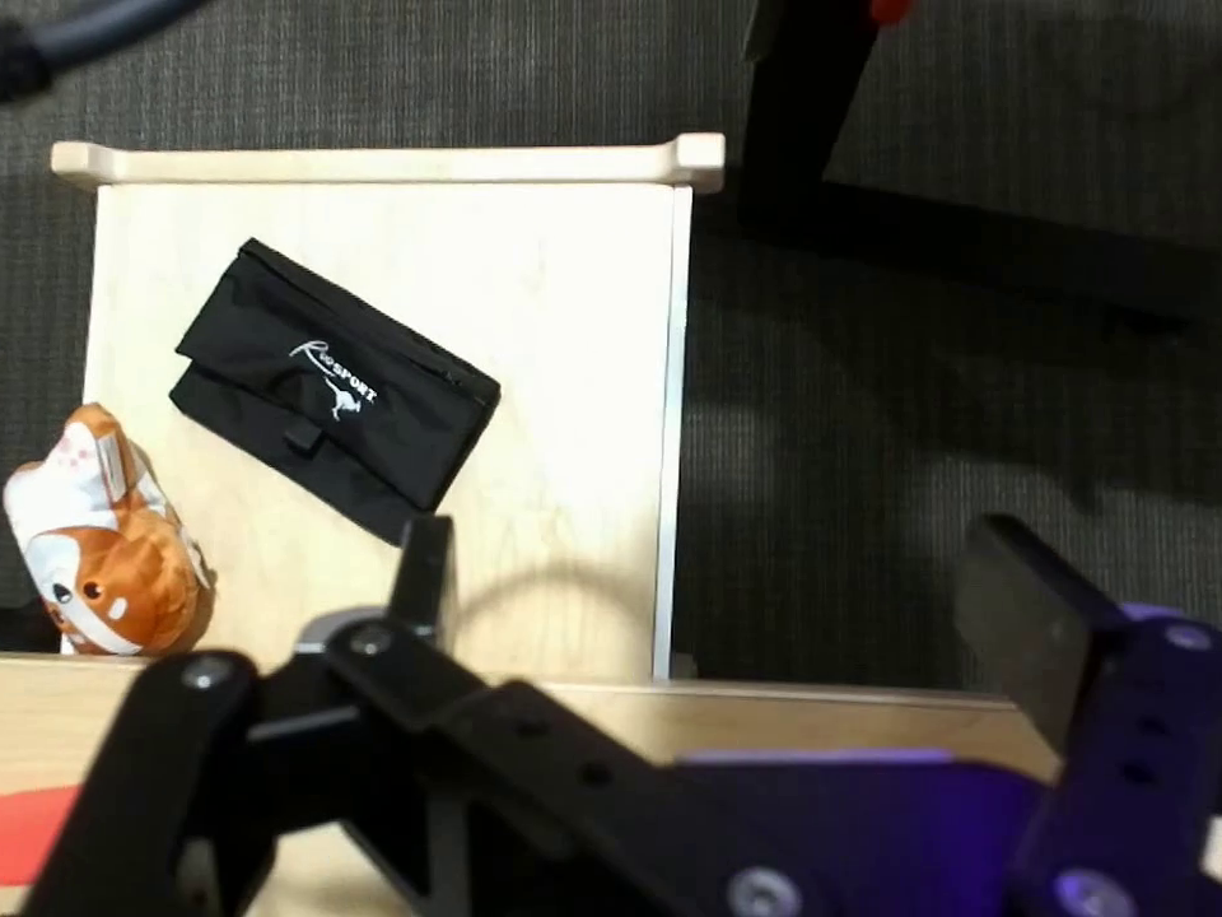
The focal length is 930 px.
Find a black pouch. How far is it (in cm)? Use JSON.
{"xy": [315, 383], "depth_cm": 50.5}
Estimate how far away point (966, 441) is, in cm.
112.5
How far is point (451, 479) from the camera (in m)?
0.501
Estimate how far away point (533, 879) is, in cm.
8.5
